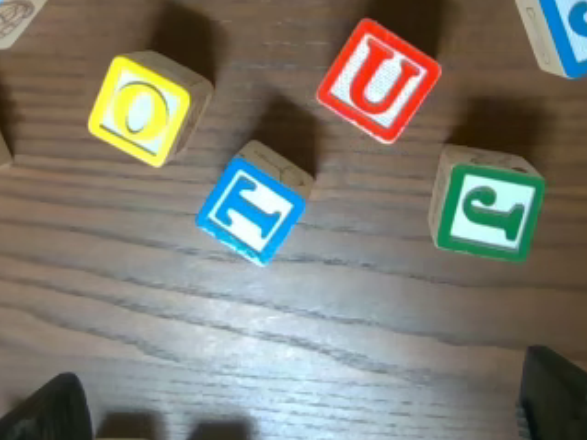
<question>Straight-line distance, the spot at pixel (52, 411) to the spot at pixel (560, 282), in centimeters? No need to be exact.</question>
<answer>approximately 20 centimeters</answer>
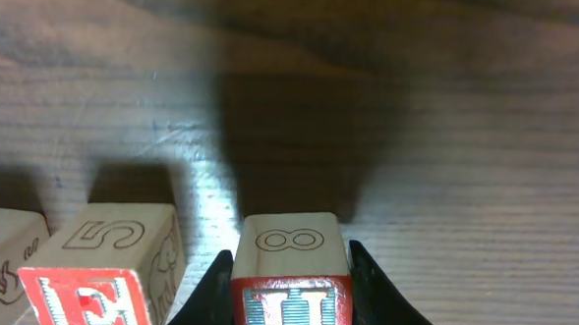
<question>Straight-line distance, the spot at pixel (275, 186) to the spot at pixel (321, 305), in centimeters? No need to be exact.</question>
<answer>approximately 4 centimeters</answer>
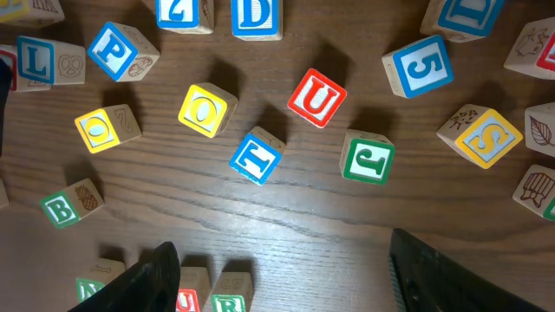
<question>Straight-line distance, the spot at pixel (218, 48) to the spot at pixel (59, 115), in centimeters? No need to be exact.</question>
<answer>approximately 16 centimeters</answer>
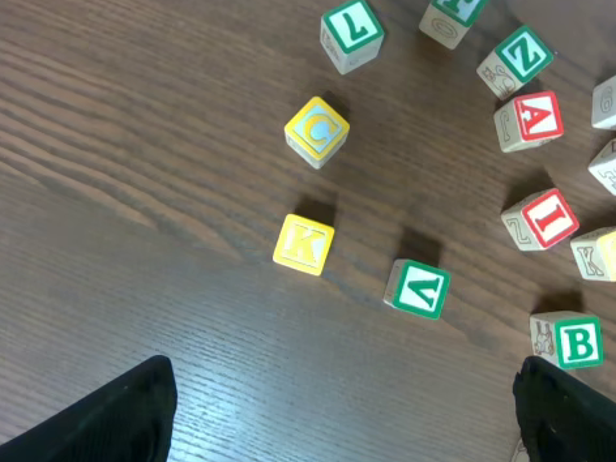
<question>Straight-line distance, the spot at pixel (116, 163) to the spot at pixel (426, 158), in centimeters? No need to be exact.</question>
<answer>approximately 21 centimeters</answer>
